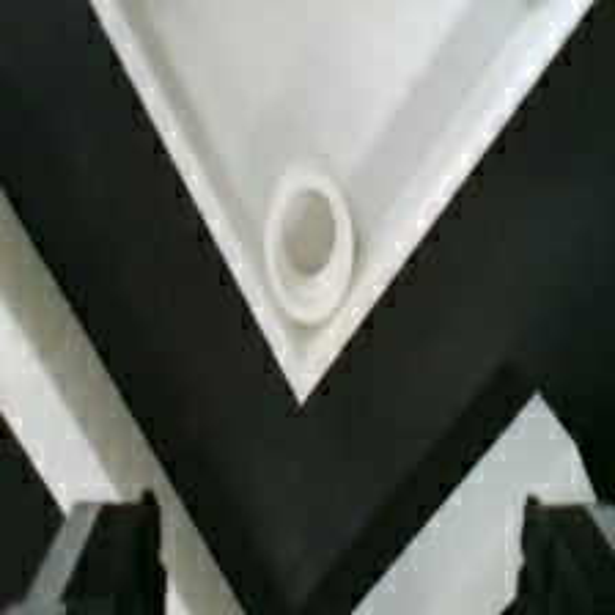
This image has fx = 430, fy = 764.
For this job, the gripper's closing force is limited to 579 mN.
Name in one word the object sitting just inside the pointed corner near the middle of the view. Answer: Ring
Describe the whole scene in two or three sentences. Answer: A white shape with raised edges comes down to a point near the middle, and a white ring-like piece with an opening rests inside that point. A wide black V-shaped area surrounds it, with white strips at the lower left and lower right. Dark gripper fingers show in the two bottom corners.
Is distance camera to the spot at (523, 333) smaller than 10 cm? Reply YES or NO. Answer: NO
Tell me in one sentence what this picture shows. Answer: A white ring-like piece with a round opening sits in the pointed corner of a white raised-edge shape, with black areas and white strips around it.
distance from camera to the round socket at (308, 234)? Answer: 18.3 cm
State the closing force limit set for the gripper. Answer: 579 mN
